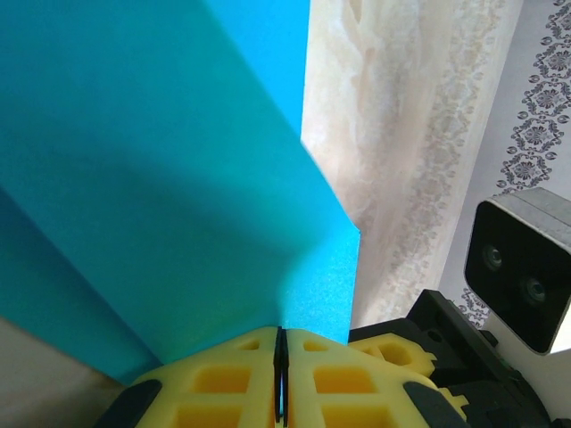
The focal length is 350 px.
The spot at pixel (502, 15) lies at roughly 37.0 cm from the camera.
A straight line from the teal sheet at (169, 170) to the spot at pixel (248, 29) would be 3.3 cm long.
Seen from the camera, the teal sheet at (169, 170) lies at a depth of 6.1 cm.
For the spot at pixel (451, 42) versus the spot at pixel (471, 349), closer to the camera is the spot at pixel (471, 349).
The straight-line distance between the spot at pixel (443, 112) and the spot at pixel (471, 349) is 17.9 cm.
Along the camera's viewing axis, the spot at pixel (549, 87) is 55.9 cm out.
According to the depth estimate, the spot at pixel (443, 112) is 25.5 cm from the camera.
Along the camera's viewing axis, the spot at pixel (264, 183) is 8.3 cm out.
